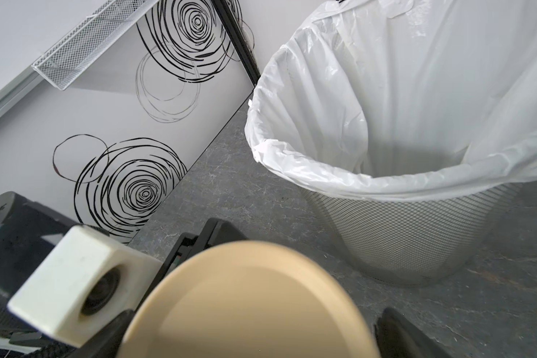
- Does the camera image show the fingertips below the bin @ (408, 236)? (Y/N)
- Y.
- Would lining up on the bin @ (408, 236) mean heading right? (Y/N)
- Y.
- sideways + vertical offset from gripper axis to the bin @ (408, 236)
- 5.3 inches to the right, then 2.0 inches down.
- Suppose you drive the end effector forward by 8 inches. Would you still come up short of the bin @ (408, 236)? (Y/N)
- N.
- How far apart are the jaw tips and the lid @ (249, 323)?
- Approx. 0.8 inches.
